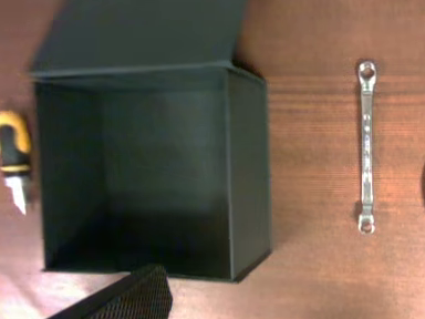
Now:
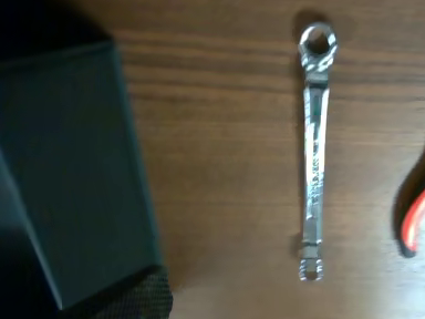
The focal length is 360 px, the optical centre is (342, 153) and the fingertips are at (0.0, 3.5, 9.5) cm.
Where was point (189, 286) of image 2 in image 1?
[286, 241]
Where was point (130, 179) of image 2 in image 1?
[262, 155]
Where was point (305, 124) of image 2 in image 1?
[361, 121]
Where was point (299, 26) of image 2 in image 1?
[357, 65]
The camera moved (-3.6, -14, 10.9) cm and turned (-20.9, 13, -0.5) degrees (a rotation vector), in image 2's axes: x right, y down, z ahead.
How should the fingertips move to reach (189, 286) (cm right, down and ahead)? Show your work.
Same point in image 1: (286, 241)
Lens distortion: small
With the camera's turn undone = (286, 241) rotated by (20.9, -13, 0.5) degrees = (199, 108)
Disparity in y = 108 − 286 = -178 px
Pixels from centre = 108 − 153 = -45 px
Depth = (focal length × move down − pixels from centre × move ahead) ÷ disparity = (360 × (-14) − (-45) × 10.9) ÷ (-178) = (-5040 − (-490.5)) ÷ (-178) = -4549.5 ÷ (-178) = 25.6 cm
Right of the camera = (x − centre x) × depth ÷ focal length = (189 − 342) × 25.6 ÷ 360 = -10.9 cm
Down from the camera = (y − centre y) × depth ÷ focal length = (286 − 153) × 25.6 ÷ 360 = 9.5 cm
From the fingertips = (right, down, depth) − fingertips = (-10.9, 9.5, 25.6) − (0.0, 3.5, 9.5) = (-10.9, 6.0, 16.1) cm
Between the fingers? no
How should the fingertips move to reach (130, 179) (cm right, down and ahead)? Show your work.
Same point in image 1: (262, 155)
Lens distortion: small
With the camera's turn undone = (262, 155) rotated by (20.9, -13, 0.5) degrees = (160, 10)
Disparity in y = 10 − 179 = -169 px
Pixels from centre = 10 − 153 = -143 px
Depth = (focal length × move down − pixels from centre × move ahead) ÷ disparity = (360 × (-14) − (-143) × 10.9) ÷ (-169) = (-5040 − (-1558.7)) ÷ (-169) = -3481.3 ÷ (-169) = 20.6 cm
Right of the camera = (x − centre x) × depth ÷ focal length = (130 − 342) × 20.6 ÷ 360 = -12.1 cm
Down from the camera = (y − centre y) × depth ÷ focal length = (179 − 153) × 20.6 ÷ 360 = 1.5 cm
From the fingertips = (right, down, depth) − fingertips = (-12.1, 1.5, 20.6) − (0.0, 3.5, 9.5) = (-12.1, -2.0, 11.1) cm
Between the fingers? no
